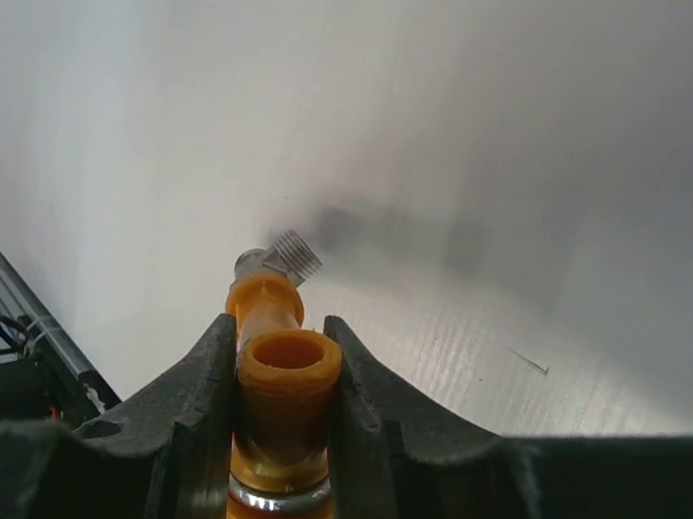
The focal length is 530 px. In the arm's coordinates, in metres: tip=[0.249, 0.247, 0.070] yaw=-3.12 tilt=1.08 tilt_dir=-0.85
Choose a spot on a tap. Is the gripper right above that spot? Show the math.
Tap: pixel (287, 376)
Where the gripper would land: (292, 322)
Gap right in the picture ~ 0.032 m
Gap up in the picture ~ -0.001 m
Picture right, in the arm's axes = (cos(yaw), sin(yaw)) = (cos(-3.12), sin(-3.12)) = (-1.000, -0.022)
Picture up, in the arm's axes = (-sin(yaw), cos(yaw)) = (0.022, -1.000)
Move = gap right * picture right + gap up * picture up = 0.032 * (-1.000, -0.022) + (-0.001) * (0.022, -1.000) = (-0.032, 0.000) m
New position = tip + move = (0.249, 0.247) + (-0.032, 0.000) = (0.217, 0.247) m
Length of the move = sqrt((-0.032)**2 + 0.000**2) = 0.032 m
Lined up (within 0.02 m)? 0.032 >= 0.02, so no
